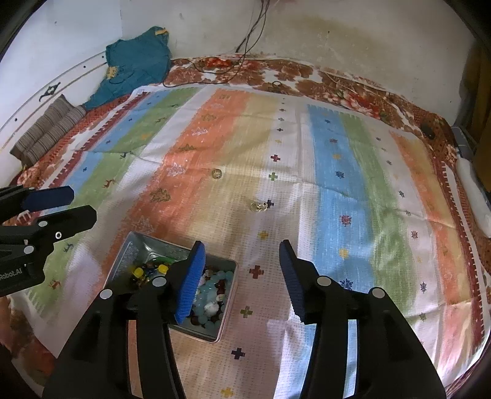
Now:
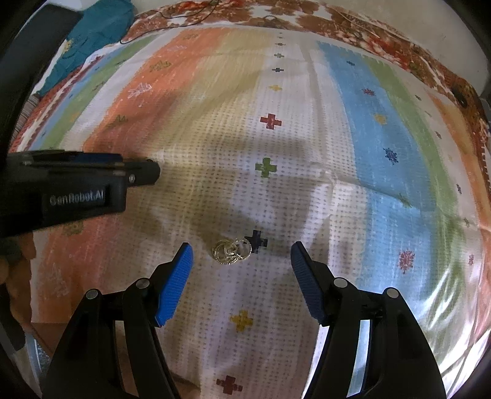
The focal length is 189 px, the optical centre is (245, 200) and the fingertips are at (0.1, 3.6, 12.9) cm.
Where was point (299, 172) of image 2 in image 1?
[287, 178]
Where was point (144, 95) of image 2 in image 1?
[204, 135]
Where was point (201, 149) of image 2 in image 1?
[244, 167]
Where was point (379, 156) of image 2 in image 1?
[331, 174]
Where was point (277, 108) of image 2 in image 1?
[279, 151]
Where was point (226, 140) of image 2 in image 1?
[255, 164]
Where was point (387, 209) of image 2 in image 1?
[331, 196]
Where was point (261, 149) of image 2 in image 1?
[271, 169]
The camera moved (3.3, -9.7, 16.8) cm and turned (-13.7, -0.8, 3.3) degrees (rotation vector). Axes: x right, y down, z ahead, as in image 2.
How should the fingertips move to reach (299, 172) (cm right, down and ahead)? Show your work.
In image 1: (287, 178)
Lens distortion: small
Without the rotation = (287, 178) rotated by (13.7, 0.8, -3.3) degrees = (290, 127)
Disparity in y = 127 - 172 = -45 px
Pixels from centre = 127 - 200 = -73 px
Depth = (focal length · move down - pixels from centre · move ahead) / disparity = (189 · (-9.7) - (-73) · 16.8) / (-45) = (-1833.3 - (-1226.4)) / (-45) = -606.9 / (-45) = 13.5 cm
Right of the camera ≈ 4.1 cm
Down from the camera ≈ -2.1 cm
Offset = (right, down, depth) - fingertips = (4.1, -2.1, 13.5) - (0.1, 3.6, 12.9) = (4.0, -5.7, 0.6) cm
Between the fingers? no
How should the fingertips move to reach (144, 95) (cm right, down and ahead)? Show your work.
In image 1: (204, 135)
Lens distortion: too large to triangulate
Depth ≈ 19.4 cm
Right of the camera ≈ -13.1 cm
Down from the camera ≈ -13.8 cm
Offset = (right, down, depth) - fingertips = (-13.1, -13.8, 19.4) - (0.1, 3.6, 12.9) = (-13.2, -17.4, 6.5) cm
Between the fingers? no
